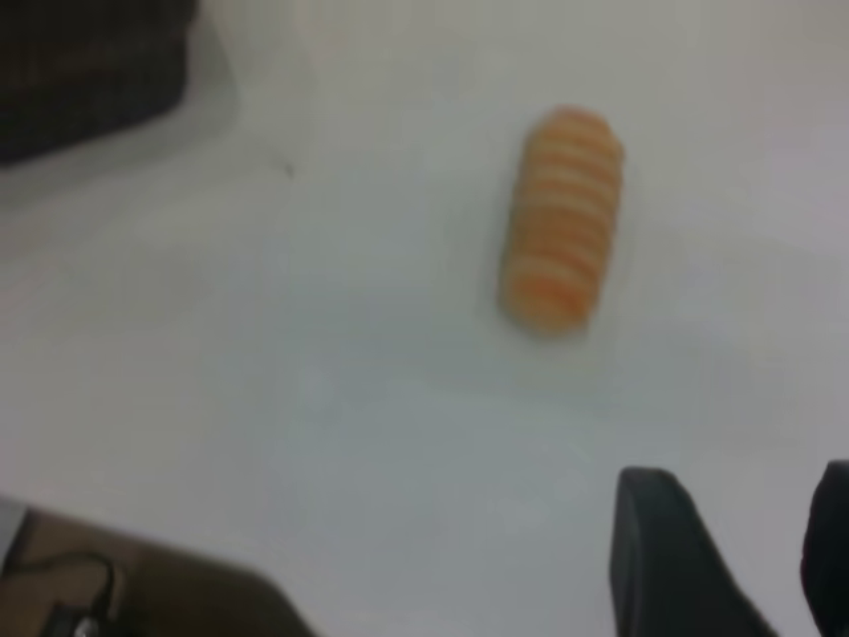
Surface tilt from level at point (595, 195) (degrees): 23°
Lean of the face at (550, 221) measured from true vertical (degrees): 83°
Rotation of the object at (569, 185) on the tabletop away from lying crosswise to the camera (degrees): 76°
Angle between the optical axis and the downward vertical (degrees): 26°
